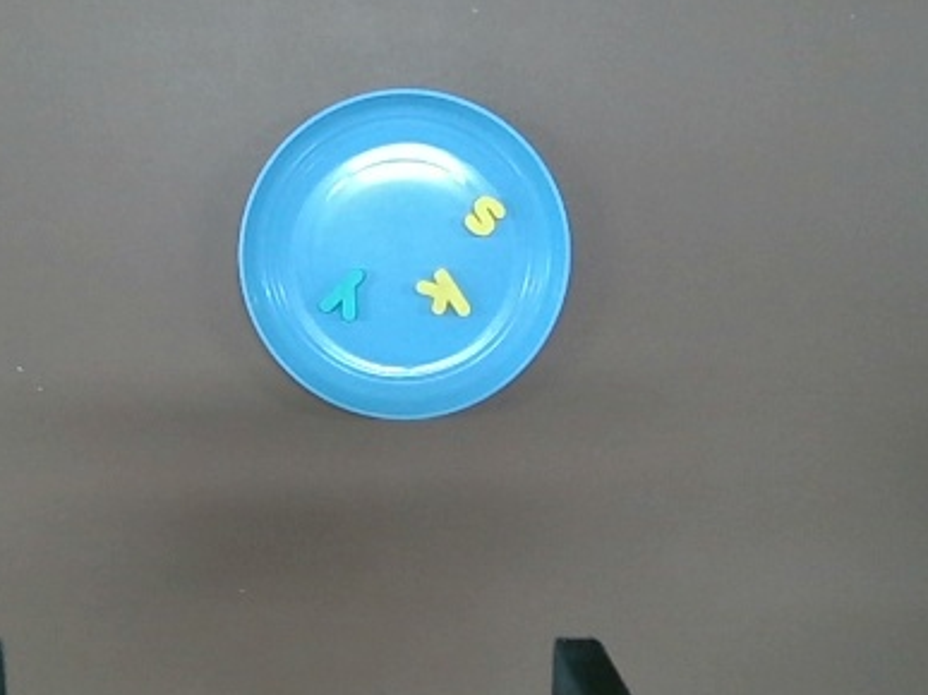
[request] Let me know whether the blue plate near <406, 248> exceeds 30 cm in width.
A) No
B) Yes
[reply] A
